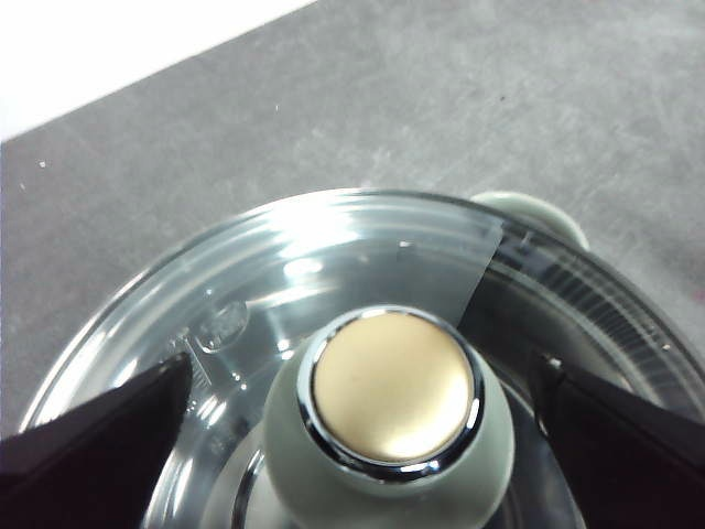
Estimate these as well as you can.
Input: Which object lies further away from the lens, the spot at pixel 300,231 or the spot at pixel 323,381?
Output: The spot at pixel 300,231 is the farther one.
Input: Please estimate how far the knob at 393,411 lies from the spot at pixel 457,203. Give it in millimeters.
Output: 135 millimetres or so.
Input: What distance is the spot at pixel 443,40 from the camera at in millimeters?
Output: About 584 millimetres.
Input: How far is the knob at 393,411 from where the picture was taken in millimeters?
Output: Close to 121 millimetres.
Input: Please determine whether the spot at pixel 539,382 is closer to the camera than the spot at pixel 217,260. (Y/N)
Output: Y.
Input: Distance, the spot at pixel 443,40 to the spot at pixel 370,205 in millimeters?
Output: That's roughly 431 millimetres.
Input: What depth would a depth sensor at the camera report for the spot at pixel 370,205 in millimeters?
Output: I'd estimate 233 millimetres.
